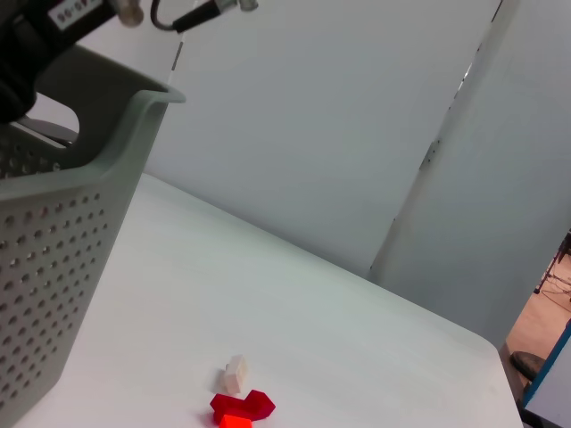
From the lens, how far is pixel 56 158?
347 millimetres

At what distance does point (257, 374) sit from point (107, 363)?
0.399 feet

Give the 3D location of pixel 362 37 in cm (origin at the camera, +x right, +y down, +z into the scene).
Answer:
(11.7, -25.3, 76.7)

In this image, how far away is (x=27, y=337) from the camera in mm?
254

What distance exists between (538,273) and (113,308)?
0.63 m

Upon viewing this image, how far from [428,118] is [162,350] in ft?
1.74

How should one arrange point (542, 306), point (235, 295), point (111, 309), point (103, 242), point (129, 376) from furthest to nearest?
point (542, 306) → point (235, 295) → point (111, 309) → point (129, 376) → point (103, 242)

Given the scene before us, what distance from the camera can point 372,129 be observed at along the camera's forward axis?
79.4 centimetres

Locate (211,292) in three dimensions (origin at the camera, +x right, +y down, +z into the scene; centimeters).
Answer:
(-6.9, 7.6, 55.1)

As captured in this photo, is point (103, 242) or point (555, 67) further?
point (555, 67)

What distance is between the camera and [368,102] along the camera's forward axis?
78.6 centimetres

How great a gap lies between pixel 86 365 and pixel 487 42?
651mm

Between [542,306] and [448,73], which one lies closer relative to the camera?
[448,73]

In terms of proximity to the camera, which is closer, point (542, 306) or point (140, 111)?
point (140, 111)

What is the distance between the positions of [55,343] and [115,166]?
0.11m

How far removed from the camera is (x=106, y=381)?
1.186ft

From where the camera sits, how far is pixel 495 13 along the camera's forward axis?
0.73 metres

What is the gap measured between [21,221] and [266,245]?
0.56 metres

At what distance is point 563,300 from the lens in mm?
4707

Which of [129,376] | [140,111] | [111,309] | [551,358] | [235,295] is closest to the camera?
[140,111]

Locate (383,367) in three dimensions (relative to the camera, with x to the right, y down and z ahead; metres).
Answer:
(0.104, 0.151, 0.547)

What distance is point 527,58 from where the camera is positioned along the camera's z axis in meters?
0.74

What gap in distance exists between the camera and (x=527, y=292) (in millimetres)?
817
